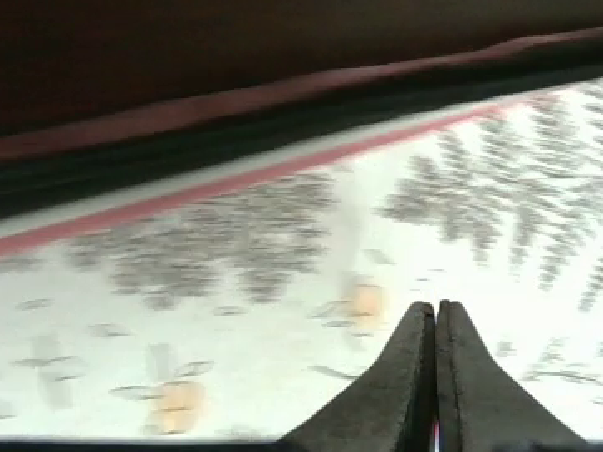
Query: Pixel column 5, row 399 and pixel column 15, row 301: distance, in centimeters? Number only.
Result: 2.7
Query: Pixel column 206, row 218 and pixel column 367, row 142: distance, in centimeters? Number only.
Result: 5.1
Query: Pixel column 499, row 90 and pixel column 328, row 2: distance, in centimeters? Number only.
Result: 5.9
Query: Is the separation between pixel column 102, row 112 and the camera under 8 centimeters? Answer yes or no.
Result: no
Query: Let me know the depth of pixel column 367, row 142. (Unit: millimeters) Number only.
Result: 215
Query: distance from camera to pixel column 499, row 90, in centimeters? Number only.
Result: 21.8
